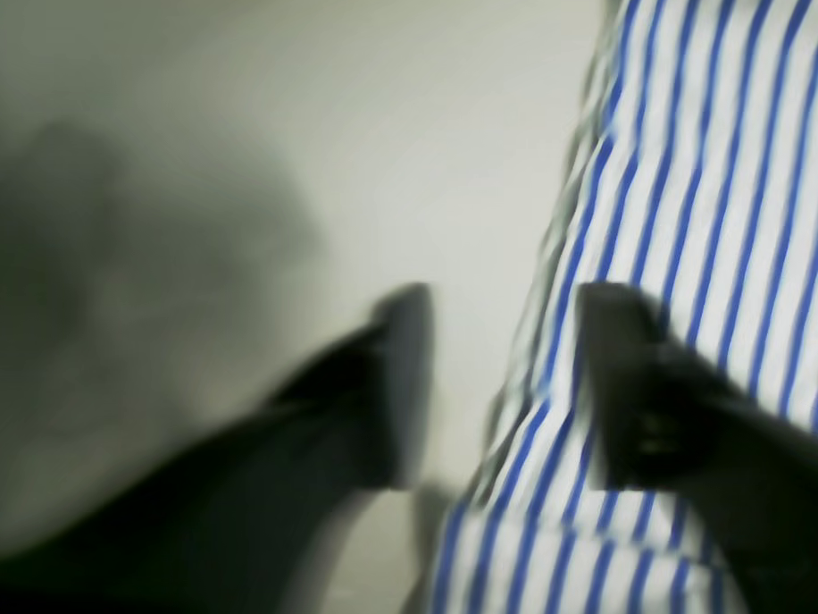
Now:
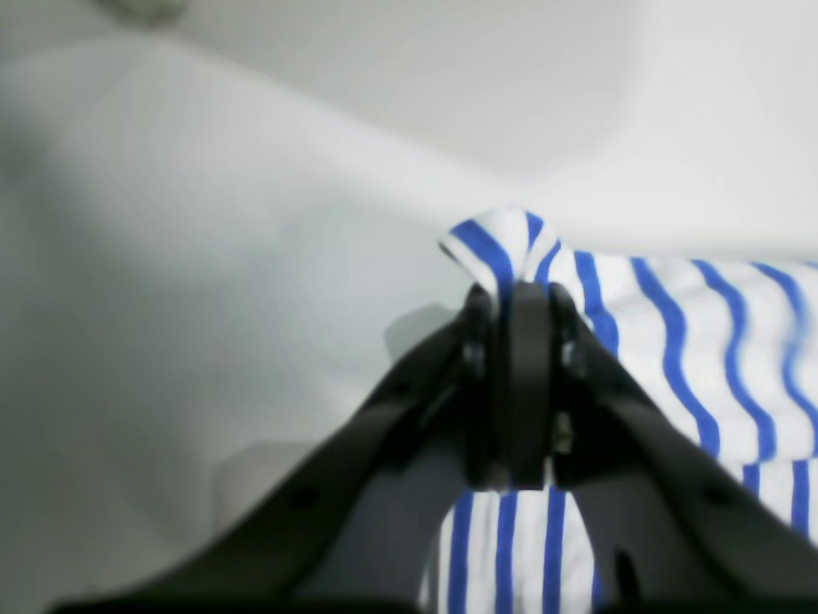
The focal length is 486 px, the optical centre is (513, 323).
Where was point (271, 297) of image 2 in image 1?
[508, 71]
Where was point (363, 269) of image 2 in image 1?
[573, 69]
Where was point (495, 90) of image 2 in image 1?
out of view
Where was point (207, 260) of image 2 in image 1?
[468, 34]
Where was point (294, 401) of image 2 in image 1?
[511, 145]
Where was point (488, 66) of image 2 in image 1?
out of view
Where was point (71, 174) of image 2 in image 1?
out of view
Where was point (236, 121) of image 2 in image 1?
out of view
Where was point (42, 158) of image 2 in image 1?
out of view
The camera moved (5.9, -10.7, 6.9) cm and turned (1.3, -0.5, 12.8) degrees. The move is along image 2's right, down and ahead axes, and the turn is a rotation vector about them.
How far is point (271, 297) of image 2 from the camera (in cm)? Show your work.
Same point in image 1: (508, 71)
Lens distortion: small
Corrected for the turn = (508, 71) rotated by (-1.3, 0.5, -12.8) degrees = (458, 92)
Disparity in y = 92 - 297 = -205 px
Pixels from centre = 92 - 323 = -231 px
Depth = (focal length * move down - pixels from centre * move ahead) / disparity = (486 * (-10.7) - (-231) * 6.9) / (-205) = (-5200.2 - (-1593.9)) / (-205) = -3606.3 / (-205) = 17.6 cm
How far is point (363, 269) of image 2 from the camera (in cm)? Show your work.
Same point in image 1: (573, 69)
Lens distortion: small
Corrected for the turn = (573, 69) rotated by (-1.3, 0.5, -12.8) degrees = (521, 75)
Disparity in y = 75 - 269 = -194 px
Pixels from centre = 75 - 323 = -248 px
Depth = (focal length * move down - pixels from centre * move ahead) / disparity = (486 * (-10.7) - (-248) * 6.9) / (-194) = (-5200.2 - (-1711.2)) / (-194) = -3489 / (-194) = 18.0 cm
